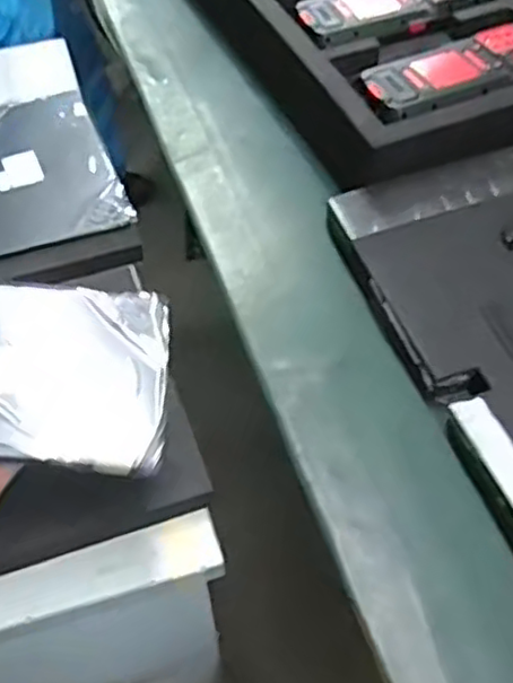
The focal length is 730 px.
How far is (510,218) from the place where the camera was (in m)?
0.546

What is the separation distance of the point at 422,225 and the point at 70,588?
37.4cm

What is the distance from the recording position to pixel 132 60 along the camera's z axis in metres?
0.748

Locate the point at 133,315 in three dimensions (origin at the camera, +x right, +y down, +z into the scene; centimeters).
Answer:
(-9.8, -2.0, 58.3)

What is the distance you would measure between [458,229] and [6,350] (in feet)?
1.131

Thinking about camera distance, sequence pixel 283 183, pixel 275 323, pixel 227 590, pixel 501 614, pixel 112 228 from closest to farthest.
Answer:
pixel 501 614, pixel 275 323, pixel 283 183, pixel 112 228, pixel 227 590

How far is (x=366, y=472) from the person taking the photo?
1.540 ft

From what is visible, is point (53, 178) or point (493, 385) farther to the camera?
point (53, 178)

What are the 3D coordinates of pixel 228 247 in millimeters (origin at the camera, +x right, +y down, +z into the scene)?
(-22, -74, 584)

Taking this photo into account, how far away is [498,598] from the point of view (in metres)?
0.417

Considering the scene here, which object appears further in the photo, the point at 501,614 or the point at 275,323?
the point at 275,323

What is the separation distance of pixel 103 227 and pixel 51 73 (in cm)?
30.9

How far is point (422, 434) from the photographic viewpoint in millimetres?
476

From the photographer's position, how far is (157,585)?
1.754ft

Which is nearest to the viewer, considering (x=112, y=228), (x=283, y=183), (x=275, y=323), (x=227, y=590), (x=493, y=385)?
(x=493, y=385)

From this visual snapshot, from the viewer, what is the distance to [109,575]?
1.760ft

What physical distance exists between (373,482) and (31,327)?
28.2 centimetres

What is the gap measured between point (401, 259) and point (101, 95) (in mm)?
954

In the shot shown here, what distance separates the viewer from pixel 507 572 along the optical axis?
42.2 centimetres

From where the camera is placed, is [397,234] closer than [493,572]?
No

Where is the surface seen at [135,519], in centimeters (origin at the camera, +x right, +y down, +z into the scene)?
(-9.2, 13.5, 54.4)

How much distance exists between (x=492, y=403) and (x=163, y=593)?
10.86 inches

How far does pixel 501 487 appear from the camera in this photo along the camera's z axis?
1.406ft
